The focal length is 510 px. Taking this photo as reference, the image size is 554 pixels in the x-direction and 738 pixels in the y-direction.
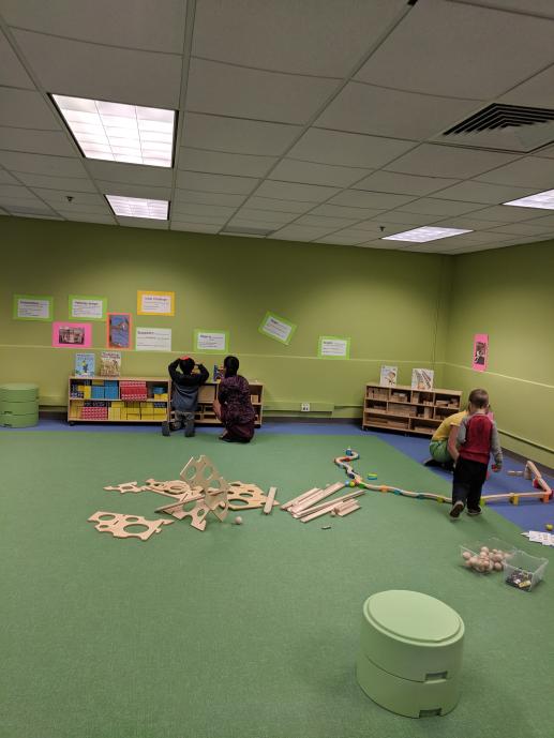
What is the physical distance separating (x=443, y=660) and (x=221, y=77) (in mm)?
2904

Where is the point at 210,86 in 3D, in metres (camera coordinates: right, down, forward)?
(-0.33, -1.40, 2.54)

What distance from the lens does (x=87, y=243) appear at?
24.6ft

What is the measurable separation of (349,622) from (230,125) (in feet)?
10.0

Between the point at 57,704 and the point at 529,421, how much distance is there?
6048mm

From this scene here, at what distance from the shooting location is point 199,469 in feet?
15.1

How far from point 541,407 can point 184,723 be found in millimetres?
5649

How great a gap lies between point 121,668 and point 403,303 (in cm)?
709

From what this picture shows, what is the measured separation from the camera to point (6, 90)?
2.76 meters

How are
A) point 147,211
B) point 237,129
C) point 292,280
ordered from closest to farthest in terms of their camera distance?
point 237,129 < point 147,211 < point 292,280

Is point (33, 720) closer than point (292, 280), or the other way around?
point (33, 720)

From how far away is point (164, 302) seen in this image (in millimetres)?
7805

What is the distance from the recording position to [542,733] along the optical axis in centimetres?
231

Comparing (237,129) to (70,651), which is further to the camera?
(237,129)

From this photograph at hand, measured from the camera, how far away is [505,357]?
710cm

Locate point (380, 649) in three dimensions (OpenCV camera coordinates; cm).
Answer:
(49, 131, 239)

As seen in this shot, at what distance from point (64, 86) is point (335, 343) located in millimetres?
6187

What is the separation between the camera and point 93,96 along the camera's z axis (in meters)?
2.78

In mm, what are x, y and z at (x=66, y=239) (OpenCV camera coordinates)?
(-3053, -1885, 7434)

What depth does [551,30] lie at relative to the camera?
6.14 feet

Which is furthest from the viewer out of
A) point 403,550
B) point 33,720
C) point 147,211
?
point 147,211

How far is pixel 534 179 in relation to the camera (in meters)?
3.74

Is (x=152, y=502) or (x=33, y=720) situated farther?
(x=152, y=502)
